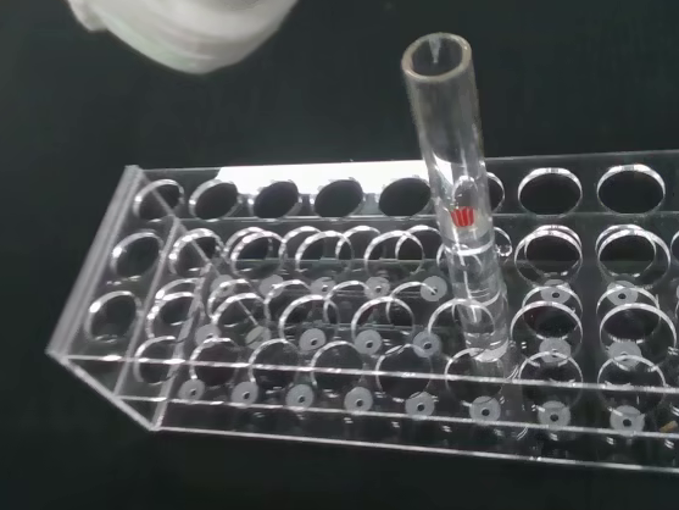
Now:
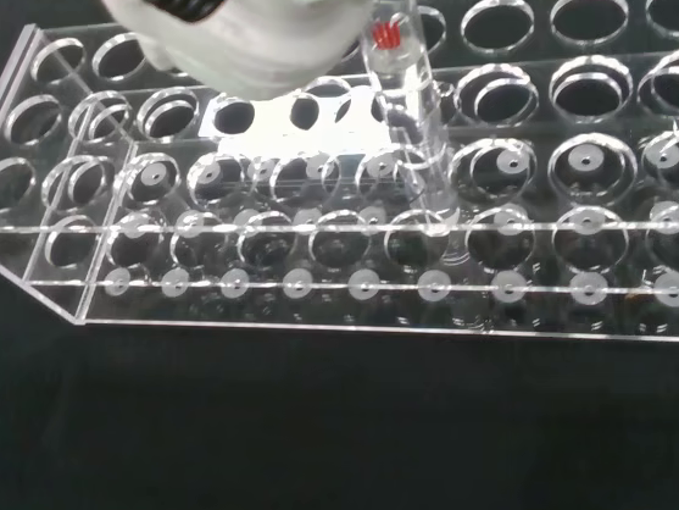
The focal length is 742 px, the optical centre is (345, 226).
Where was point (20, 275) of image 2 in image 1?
[111, 390]
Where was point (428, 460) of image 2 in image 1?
out of view
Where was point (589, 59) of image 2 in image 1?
[629, 227]
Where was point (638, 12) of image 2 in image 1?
[673, 189]
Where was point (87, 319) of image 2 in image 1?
[161, 426]
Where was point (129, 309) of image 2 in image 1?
[199, 420]
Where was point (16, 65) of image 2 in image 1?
[120, 202]
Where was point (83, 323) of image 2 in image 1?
[157, 430]
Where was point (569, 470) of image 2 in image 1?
out of view
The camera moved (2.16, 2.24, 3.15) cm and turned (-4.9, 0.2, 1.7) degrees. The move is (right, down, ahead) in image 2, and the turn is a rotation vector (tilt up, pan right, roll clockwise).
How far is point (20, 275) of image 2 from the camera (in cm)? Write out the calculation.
Same point in image 1: (111, 390)
Lens distortion: small
With the camera's turn undone = (111, 390) rotated by (4.9, -0.2, -1.7) degrees = (116, 331)
Shift in x = 116 - 20 = 96 px
Pixels from centre = 116 - 345 = -229 px
Depth = (focal length · move right - pixels from centre · move ahead) / shift = (742 · 2.16 - (-229) · 3.15) / 96 = (1602.72 - (-721.35)) / 96 = 2324.07 / 96 = 24.2 cm
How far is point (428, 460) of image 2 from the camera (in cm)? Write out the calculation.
Same point in image 1: out of view, so can't triangulate
Estimated depth ≈ 21.8 cm
